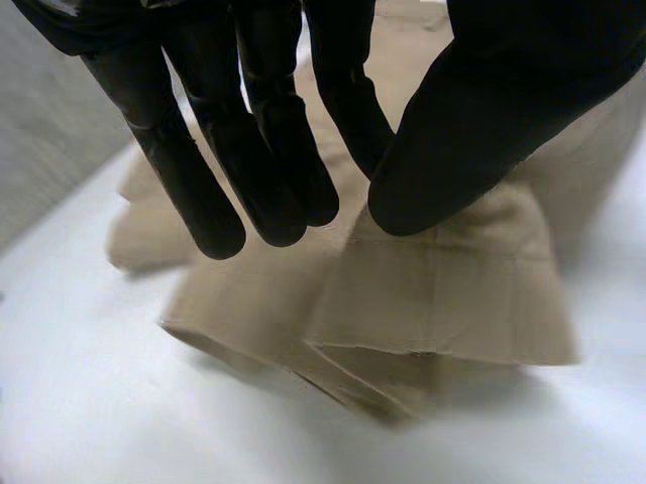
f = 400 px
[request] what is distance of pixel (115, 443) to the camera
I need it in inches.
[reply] 9.9in
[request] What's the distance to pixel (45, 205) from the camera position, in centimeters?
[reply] 64.0cm
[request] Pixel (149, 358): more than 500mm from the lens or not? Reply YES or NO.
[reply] NO
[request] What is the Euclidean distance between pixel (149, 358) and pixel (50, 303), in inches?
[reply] 6.8in
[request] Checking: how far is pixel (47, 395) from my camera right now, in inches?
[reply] 11.5in
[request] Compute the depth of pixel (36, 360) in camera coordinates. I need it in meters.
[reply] 0.328m
